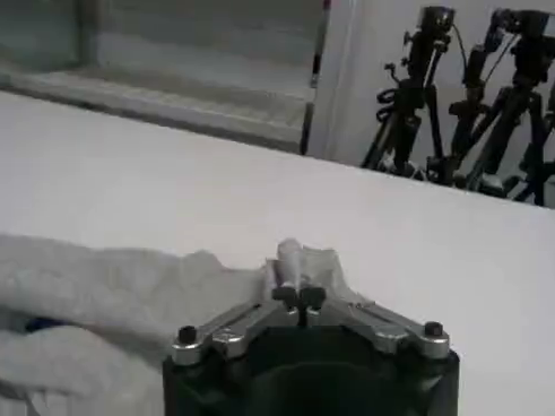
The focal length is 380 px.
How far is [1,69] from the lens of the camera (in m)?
1.137

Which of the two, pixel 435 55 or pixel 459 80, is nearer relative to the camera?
pixel 435 55

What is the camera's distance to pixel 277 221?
15.86 inches

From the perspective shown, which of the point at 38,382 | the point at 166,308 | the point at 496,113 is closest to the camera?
the point at 38,382

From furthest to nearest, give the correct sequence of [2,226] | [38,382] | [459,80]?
[459,80] > [2,226] > [38,382]

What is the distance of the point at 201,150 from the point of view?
569 millimetres

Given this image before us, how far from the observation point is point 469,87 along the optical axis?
36.85 inches

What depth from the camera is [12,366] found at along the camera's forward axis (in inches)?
7.99

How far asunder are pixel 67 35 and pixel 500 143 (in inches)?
58.15

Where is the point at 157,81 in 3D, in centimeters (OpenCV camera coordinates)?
(-40.9, -43.0, 129.9)

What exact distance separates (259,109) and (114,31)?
0.689m

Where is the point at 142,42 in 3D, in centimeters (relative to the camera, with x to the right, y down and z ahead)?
(-48.9, -60.3, 138.5)

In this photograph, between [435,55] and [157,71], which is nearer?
[435,55]

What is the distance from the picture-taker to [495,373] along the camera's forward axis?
0.249m

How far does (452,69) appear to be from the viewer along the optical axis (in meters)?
1.282

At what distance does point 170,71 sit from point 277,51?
1.377 ft

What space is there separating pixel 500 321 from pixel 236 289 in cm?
21.7

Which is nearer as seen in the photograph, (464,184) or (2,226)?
(2,226)

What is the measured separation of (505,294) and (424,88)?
655mm

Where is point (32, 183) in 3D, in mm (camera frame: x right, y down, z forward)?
(-268, -26, 415)

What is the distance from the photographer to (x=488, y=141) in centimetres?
99.0

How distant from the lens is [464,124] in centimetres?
97.2

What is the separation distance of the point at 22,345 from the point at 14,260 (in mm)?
97
